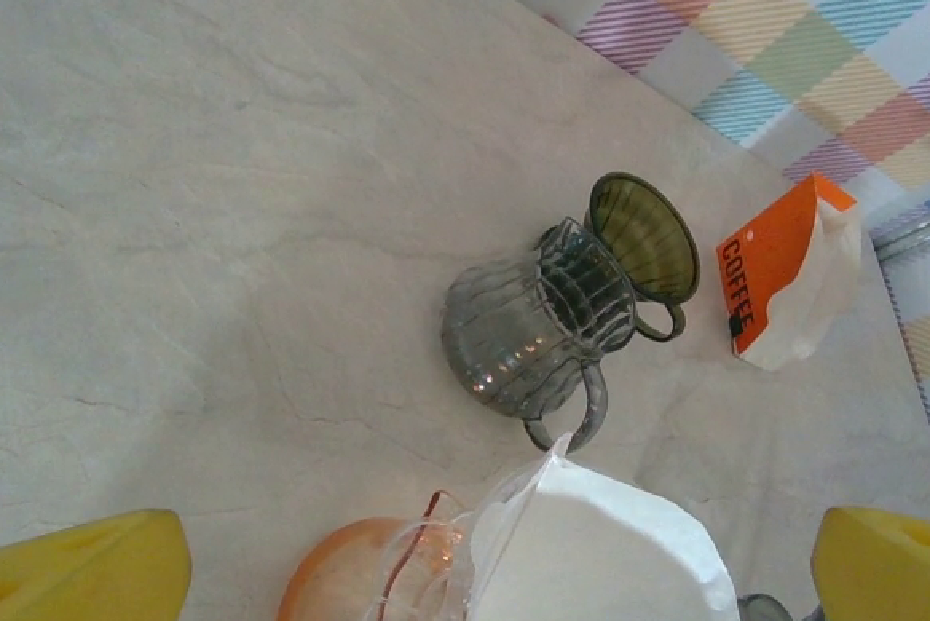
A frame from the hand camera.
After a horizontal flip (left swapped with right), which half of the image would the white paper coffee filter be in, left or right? left
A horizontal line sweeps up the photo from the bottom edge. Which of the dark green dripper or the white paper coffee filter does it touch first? the white paper coffee filter
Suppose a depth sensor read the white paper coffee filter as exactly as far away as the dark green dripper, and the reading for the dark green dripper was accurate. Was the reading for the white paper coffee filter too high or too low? too high
